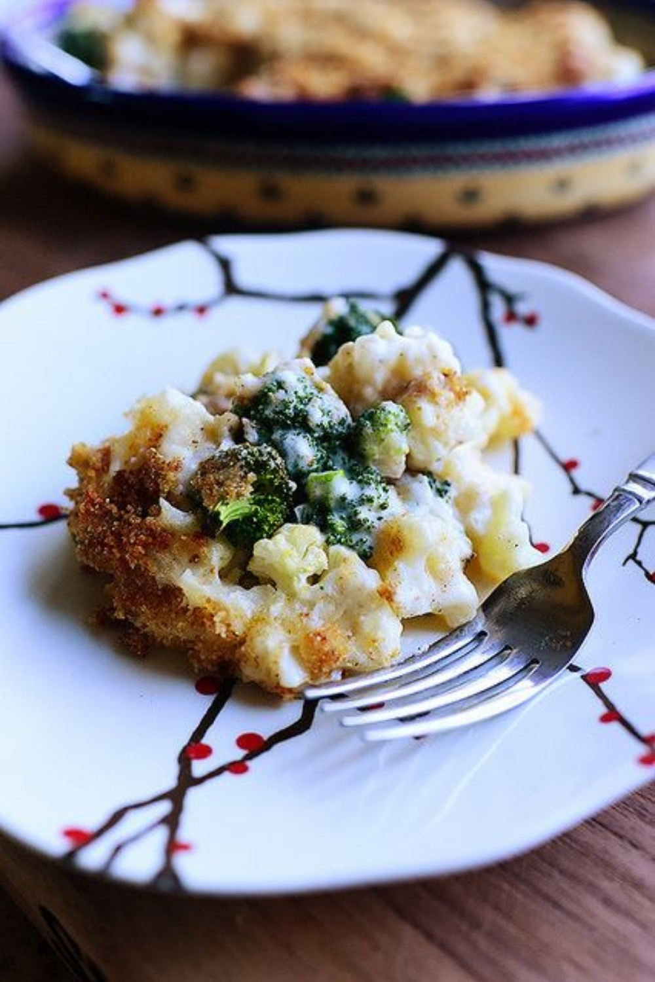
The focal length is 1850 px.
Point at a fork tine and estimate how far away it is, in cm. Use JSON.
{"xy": [429, 677], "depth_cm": 44.4}
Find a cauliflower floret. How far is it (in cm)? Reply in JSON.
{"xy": [324, 626], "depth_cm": 45.0}
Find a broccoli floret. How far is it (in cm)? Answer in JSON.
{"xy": [297, 420], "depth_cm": 47.4}
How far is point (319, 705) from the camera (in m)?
0.440
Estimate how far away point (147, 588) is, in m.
0.459
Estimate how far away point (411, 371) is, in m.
0.493
